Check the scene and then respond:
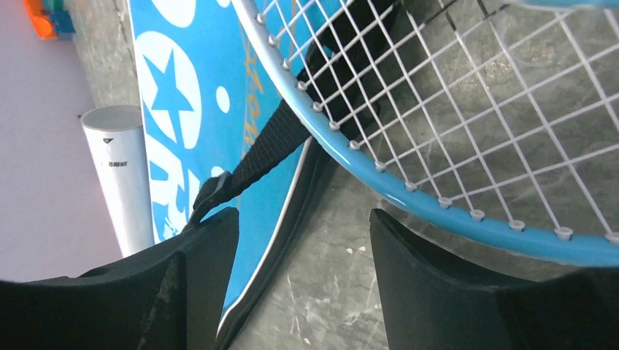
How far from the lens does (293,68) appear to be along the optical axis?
14.1cm

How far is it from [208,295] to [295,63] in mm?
101

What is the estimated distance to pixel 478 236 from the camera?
0.109 meters

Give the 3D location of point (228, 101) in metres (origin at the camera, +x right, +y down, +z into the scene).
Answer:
(-0.059, -0.049, 0.215)

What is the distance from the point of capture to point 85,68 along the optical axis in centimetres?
53.0

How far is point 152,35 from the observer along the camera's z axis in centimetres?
25.2

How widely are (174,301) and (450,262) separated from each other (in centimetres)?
7.2

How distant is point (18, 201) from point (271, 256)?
0.569 meters

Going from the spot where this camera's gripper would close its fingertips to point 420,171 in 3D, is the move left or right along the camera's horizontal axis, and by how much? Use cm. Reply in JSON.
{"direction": "right", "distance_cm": 5.0}

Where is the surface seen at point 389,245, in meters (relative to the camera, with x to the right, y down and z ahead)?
(0.025, 0.024, 0.107)

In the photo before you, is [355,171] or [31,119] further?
[31,119]

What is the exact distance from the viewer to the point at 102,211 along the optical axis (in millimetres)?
630

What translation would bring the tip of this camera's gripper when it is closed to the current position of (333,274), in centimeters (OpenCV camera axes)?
(1.7, 4.6, 5.5)

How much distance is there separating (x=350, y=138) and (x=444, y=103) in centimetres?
4.0

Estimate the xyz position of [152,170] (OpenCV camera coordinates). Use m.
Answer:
(-0.167, -0.003, 0.322)

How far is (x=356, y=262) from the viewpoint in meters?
0.183

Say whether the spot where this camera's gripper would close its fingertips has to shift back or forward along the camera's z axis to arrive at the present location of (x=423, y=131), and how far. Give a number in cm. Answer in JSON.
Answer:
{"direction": "back", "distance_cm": 2.1}

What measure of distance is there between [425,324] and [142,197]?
13.99 inches

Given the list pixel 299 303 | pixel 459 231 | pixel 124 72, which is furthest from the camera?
pixel 124 72

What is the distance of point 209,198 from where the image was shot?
0.443 feet

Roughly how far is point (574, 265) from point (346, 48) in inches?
4.19

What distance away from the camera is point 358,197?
166 millimetres

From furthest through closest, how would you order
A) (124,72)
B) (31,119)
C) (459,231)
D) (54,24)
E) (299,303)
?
(31,119) → (54,24) → (124,72) → (299,303) → (459,231)

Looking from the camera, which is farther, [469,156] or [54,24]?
[54,24]

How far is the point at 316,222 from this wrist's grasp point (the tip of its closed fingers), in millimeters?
51

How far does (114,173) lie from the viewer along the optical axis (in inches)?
12.84

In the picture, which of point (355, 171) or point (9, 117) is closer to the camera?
point (355, 171)
